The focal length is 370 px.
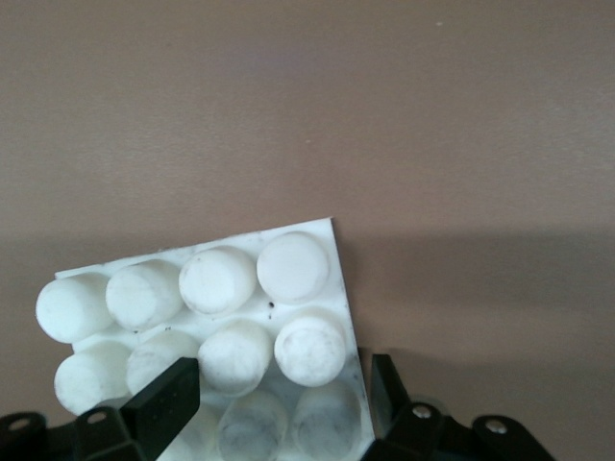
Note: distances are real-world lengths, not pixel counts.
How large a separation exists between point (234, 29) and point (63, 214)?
0.372ft

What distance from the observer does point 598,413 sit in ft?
0.488

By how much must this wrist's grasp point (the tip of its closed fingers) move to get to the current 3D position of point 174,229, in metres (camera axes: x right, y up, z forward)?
(-0.049, 0.061, 0.000)

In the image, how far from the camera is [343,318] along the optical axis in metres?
0.152

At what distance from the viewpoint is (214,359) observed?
5.65 inches

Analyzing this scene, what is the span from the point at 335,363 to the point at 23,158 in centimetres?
16.7

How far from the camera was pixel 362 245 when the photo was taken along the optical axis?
15.5 cm

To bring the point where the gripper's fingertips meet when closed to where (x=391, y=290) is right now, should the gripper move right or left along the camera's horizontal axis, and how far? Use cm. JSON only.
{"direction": "right", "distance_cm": 4.5}

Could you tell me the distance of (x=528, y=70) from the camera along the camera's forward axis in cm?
14.2

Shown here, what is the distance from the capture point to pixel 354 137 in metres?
0.152

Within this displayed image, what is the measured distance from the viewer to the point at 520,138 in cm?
14.5

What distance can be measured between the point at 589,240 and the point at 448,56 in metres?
0.091

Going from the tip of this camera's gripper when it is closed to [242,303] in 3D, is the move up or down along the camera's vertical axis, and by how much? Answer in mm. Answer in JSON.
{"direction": "up", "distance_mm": 31}

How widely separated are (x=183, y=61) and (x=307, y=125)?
0.060 m

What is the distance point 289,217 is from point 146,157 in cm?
6.9

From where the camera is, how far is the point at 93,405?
14.9cm

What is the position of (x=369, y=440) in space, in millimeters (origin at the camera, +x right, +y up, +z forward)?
(25, -89, 157)

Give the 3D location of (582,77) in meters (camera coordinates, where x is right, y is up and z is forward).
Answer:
(0.104, 0.059, 0.141)

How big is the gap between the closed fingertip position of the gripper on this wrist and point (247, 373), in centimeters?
2.5

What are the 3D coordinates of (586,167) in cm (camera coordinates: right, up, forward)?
(10.7, 2.5, 14.3)

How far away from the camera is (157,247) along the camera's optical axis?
166mm

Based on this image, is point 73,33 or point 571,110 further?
point 73,33

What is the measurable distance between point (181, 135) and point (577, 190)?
0.163 m
